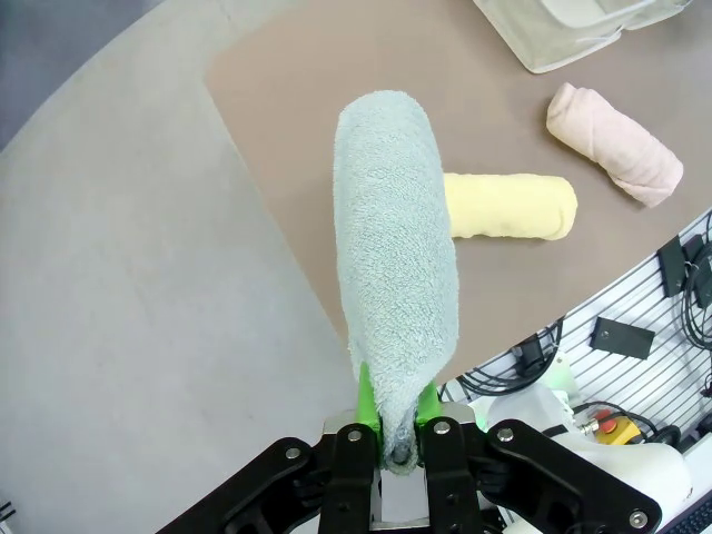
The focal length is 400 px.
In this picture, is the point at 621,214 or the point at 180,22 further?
the point at 180,22

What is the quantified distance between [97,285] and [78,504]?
55.82 inches

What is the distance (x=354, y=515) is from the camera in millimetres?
78

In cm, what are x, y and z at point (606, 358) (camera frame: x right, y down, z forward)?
(49.2, 16.9, 66.2)

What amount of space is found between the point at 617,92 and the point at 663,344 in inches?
20.18

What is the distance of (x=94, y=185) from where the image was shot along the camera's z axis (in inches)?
58.74

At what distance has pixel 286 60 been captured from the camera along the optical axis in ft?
1.731

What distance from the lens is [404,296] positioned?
0.421 feet

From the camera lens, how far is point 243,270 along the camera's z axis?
147.0cm

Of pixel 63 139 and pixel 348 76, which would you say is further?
pixel 63 139

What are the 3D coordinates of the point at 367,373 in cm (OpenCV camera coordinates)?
(0.5, 3.4, 13.3)

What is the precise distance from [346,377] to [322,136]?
3.668ft

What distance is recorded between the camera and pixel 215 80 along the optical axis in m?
0.538

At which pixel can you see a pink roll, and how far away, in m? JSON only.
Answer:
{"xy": [614, 159], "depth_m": 0.446}

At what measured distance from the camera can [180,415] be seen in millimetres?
1552

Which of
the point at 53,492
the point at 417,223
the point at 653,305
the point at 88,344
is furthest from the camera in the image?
the point at 53,492

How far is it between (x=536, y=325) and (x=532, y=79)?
0.356 m

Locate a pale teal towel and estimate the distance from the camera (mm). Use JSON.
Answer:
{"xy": [395, 268], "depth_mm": 130}

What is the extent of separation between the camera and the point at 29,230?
5.080ft

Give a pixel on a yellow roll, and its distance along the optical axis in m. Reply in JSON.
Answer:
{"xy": [511, 205], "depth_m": 0.448}
